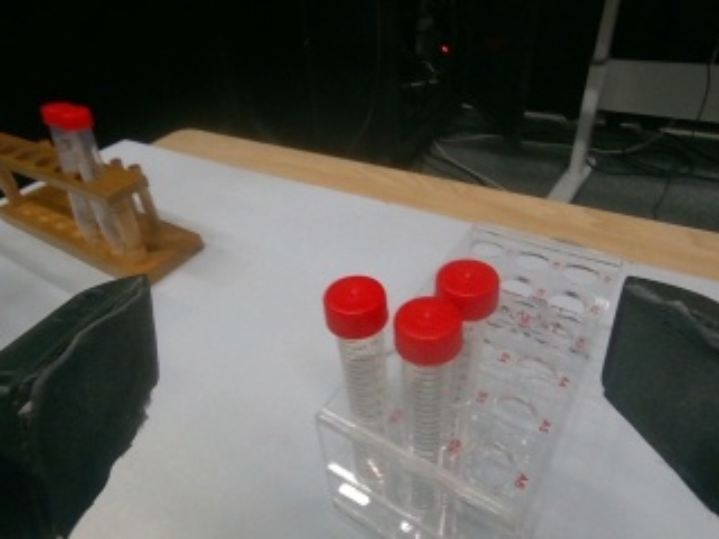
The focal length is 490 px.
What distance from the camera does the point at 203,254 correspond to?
15.95 inches

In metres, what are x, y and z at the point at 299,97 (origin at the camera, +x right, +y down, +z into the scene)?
(-0.195, -0.556, 1.568)

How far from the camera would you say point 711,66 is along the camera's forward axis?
1.35 meters

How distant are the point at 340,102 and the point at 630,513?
1.49m

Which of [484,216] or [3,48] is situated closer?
[484,216]

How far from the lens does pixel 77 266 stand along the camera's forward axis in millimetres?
406

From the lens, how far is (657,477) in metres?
0.24

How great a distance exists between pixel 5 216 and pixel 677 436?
1.850ft

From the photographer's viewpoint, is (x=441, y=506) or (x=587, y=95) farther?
(x=587, y=95)

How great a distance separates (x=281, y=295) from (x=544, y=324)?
19.4cm

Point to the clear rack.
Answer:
[396, 468]

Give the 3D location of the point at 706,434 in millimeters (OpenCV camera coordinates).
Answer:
(49, 23, 72)

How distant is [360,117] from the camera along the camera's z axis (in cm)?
157.6

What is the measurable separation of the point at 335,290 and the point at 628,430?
18.9cm

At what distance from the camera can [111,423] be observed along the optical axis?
7.1 centimetres

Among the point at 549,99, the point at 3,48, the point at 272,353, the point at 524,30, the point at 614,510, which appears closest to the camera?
the point at 614,510

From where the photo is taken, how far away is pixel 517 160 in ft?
6.03

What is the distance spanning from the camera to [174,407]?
283mm
